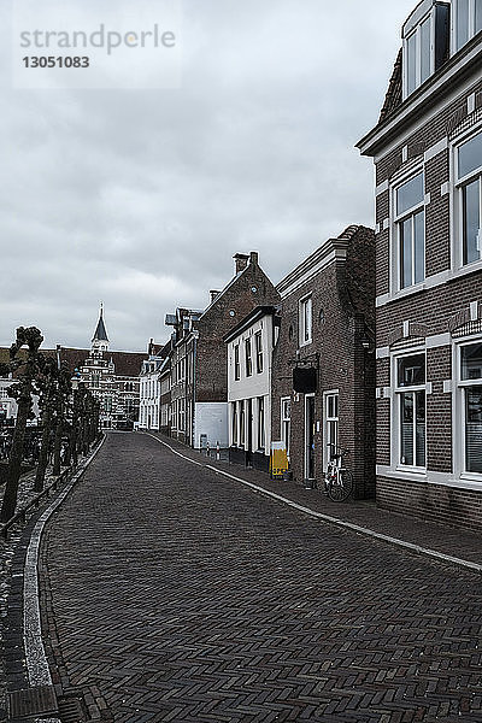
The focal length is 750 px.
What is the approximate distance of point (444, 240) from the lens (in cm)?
1270

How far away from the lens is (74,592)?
26.0 feet

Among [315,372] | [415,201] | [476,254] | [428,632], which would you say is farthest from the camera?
[315,372]

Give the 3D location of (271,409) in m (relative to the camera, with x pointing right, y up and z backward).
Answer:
(1.11, -1.72, -27.05)

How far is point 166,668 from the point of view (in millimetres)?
5461

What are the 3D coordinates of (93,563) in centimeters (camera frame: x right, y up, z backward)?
(-187, -256, -948)

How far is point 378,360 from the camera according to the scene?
600 inches

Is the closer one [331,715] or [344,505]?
[331,715]

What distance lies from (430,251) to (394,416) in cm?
339

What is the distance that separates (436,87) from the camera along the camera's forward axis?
12711 mm

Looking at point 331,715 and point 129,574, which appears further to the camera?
point 129,574

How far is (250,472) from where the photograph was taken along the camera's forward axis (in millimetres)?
26750

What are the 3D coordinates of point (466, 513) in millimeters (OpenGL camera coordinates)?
(3568, -2407, -11797)

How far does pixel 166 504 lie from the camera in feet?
52.8

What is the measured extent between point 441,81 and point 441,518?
735 centimetres

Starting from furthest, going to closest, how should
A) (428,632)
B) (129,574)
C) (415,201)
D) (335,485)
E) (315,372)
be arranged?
1. (315,372)
2. (335,485)
3. (415,201)
4. (129,574)
5. (428,632)

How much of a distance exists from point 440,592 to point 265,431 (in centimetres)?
2088

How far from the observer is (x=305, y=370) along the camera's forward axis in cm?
2009

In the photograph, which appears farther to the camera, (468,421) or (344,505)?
(344,505)

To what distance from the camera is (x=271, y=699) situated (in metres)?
4.84

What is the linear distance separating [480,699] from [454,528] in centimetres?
753

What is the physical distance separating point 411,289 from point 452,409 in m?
2.64

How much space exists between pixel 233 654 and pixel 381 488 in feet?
32.1
